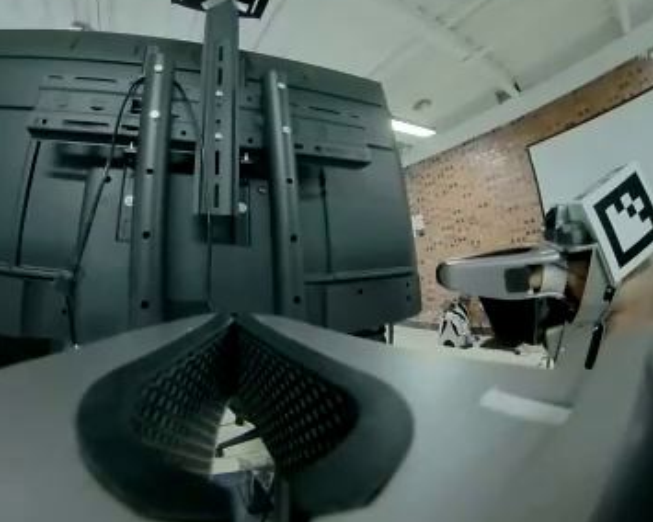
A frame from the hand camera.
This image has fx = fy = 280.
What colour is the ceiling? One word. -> White
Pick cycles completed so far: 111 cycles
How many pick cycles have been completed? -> 111 cycles
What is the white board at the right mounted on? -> It's mounted on the brick wall.
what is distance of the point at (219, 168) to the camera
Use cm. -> About 40.4 centimetres.
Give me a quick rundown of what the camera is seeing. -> It's an indoor room with a white ceiling and a brick wall at the right. The back of a big dark panel with metal brackets and cables fills much of the left side, with dark textured gripper fingers in front. At the right there's some grey equipment with a black and white square marker on it.
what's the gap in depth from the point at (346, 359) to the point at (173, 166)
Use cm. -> Looks like 33.2 centimetres.
